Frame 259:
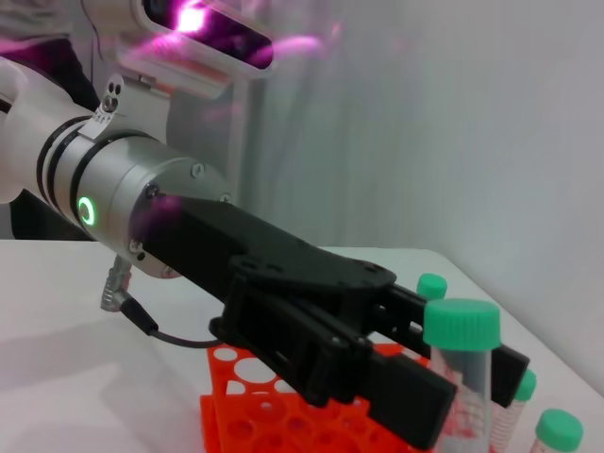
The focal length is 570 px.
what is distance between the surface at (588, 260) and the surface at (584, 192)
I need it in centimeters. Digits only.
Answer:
6.3
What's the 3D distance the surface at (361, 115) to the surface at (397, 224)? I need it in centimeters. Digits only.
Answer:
21.2
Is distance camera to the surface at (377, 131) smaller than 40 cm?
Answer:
No
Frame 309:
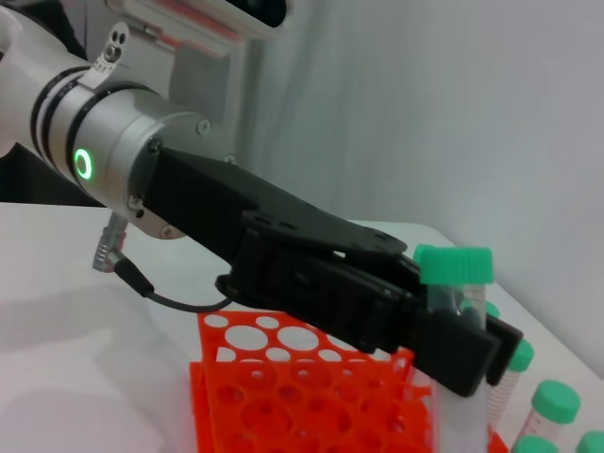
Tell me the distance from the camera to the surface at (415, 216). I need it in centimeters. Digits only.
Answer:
78.7
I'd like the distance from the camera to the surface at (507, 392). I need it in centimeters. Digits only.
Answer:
31.5
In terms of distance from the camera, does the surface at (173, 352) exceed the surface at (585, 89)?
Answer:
No
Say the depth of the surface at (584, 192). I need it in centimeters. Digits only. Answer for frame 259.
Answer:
54.2
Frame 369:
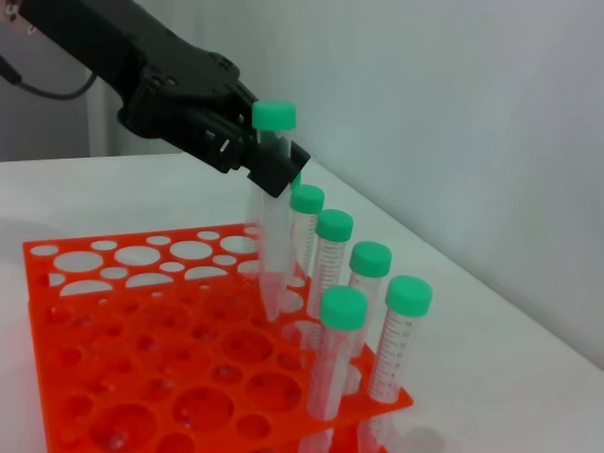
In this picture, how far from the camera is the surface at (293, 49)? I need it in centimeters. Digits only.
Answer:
72.9
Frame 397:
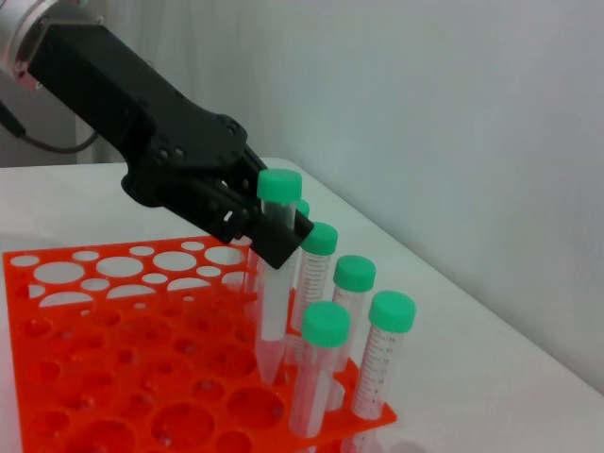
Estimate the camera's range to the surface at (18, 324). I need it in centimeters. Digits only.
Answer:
30.6
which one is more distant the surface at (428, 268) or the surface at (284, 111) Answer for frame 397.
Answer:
surface at (284, 111)
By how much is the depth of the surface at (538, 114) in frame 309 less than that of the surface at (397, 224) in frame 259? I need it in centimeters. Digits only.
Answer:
25.2
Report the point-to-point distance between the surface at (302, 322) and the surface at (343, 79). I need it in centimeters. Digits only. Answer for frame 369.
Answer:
38.8
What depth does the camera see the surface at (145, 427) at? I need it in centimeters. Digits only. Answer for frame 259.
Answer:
38.8
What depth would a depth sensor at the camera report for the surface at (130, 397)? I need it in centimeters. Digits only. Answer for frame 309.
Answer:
37.9
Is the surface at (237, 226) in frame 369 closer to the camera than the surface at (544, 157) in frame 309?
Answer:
Yes
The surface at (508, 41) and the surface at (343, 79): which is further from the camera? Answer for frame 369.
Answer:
surface at (343, 79)
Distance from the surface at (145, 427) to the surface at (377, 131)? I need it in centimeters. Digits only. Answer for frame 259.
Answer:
62.7
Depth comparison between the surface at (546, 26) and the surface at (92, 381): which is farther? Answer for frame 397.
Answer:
surface at (546, 26)
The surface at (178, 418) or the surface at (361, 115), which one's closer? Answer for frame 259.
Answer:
surface at (178, 418)
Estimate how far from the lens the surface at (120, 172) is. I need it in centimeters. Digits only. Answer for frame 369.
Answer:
60.3
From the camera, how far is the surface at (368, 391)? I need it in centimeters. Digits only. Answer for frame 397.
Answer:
27.4
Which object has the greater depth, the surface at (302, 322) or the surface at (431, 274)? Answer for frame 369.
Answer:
surface at (431, 274)
